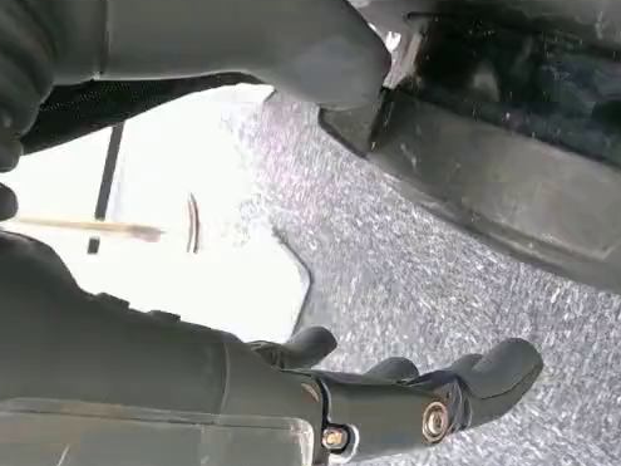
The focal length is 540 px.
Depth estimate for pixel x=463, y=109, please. ~89mm
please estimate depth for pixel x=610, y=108 ~76mm
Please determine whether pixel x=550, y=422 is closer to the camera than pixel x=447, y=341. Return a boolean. True
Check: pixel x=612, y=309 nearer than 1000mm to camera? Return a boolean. True
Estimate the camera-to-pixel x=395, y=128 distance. ~99mm
